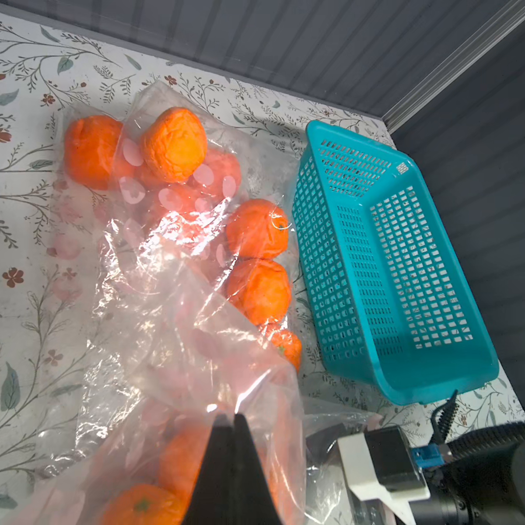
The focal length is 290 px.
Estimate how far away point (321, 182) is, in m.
0.398
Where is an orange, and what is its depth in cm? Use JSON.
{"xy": [174, 141], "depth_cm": 26.3}
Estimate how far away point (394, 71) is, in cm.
69.5
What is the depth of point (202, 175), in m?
0.311
